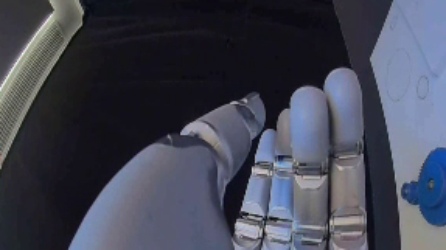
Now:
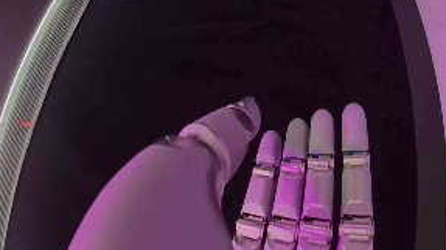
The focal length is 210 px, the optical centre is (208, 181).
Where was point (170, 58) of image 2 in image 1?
[142, 112]
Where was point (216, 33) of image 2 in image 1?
[188, 91]
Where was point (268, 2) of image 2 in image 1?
[239, 64]
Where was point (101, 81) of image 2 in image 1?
[74, 126]
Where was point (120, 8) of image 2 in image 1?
[99, 54]
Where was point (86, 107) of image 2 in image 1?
[57, 150]
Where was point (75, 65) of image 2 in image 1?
[50, 105]
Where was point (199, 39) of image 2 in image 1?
[172, 96]
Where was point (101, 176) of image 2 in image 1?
[68, 224]
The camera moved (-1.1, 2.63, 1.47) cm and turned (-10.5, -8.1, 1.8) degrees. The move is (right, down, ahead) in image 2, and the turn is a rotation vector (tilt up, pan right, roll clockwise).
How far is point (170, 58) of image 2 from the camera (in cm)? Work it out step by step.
In image 1: (142, 112)
Lens distortion: too large to triangulate
Depth by eye ~ 77.5 cm
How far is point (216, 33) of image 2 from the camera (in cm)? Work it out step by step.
In image 1: (188, 91)
Lens distortion: too large to triangulate
Depth by eye ~ 73.4 cm
